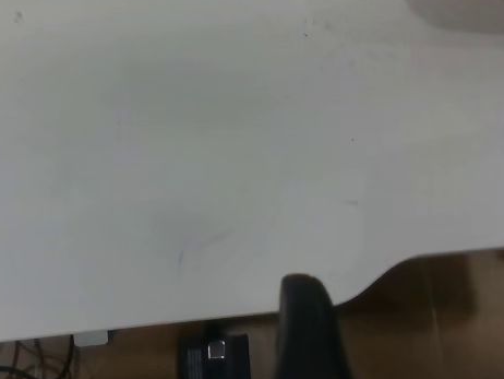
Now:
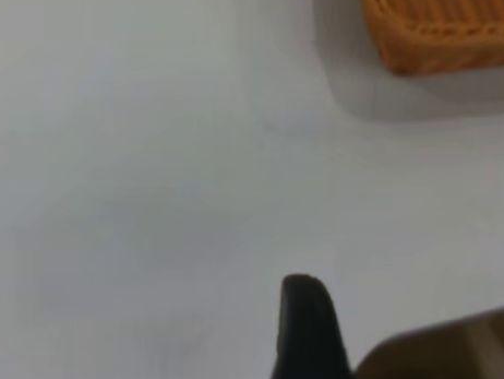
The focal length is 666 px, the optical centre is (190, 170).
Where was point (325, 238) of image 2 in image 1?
[367, 149]
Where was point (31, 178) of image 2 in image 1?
[65, 41]
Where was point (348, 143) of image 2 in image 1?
[410, 49]
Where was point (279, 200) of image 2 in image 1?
[325, 102]
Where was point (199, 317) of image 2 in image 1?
[223, 212]
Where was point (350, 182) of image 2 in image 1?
[404, 93]
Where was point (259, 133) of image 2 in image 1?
[314, 24]
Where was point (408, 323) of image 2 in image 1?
[437, 249]
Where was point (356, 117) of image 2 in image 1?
[424, 20]
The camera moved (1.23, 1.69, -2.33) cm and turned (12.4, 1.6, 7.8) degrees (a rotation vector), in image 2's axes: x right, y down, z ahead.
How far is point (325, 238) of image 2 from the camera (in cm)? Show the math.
Match in image 1: (367, 149)
Lens distortion: small
Corrected for the turn = (367, 149) rotated by (-12.4, -1.6, -7.8) degrees = (355, 271)
Disparity in y = 271 - 238 = 33 px
Pixels from centre = 271 - 170 = 101 px
Depth = (focal length * move down - pixels from centre * move ahead) / disparity = (666 * 1.69 - 101 * (-2.33)) / 33 = (1125.54 - (-235.33)) / 33 = 1360.87 / 33 = 41.2 cm
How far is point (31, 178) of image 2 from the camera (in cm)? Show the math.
Match in image 1: (65, 41)
Lens distortion: small
Corrected for the turn = (65, 41) rotated by (-12.4, -1.6, -7.8) degrees = (41, 205)
Disparity in y = 205 - 178 = 27 px
Pixels from centre = 205 - 170 = 35 px
Depth = (focal length * move down - pixels from centre * move ahead) / disparity = (666 * 1.69 - 35 * (-2.33)) / 27 = (1125.54 - (-81.55)) / 27 = 1207.09 / 27 = 44.7 cm
